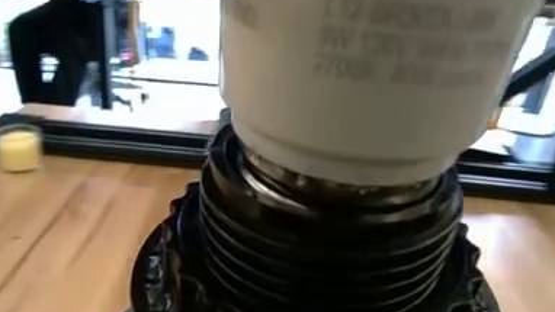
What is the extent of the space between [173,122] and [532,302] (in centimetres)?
50.1

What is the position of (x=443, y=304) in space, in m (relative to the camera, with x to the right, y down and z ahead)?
(0.024, 0.021, 0.068)

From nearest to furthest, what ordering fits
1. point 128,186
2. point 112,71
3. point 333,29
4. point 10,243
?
1. point 333,29
2. point 10,243
3. point 128,186
4. point 112,71

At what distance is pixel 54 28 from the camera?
2138 millimetres

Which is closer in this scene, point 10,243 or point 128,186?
point 10,243

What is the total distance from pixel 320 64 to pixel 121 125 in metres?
0.66

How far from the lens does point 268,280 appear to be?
0.06 metres

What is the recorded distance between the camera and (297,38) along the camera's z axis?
0.05 meters

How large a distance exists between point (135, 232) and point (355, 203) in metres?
0.43

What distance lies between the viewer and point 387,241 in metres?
0.06

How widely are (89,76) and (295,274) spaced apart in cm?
249.1

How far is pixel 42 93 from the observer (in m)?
2.23

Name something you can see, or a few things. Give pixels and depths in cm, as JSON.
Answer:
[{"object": "black ribbed socket", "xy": [326, 295], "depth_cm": 6.2}]

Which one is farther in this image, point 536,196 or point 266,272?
point 536,196

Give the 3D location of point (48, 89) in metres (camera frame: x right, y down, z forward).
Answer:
(-1.116, -0.327, 2.232)

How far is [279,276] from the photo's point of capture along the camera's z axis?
0.205 feet

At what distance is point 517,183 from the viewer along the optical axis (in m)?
0.62

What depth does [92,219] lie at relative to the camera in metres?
0.47
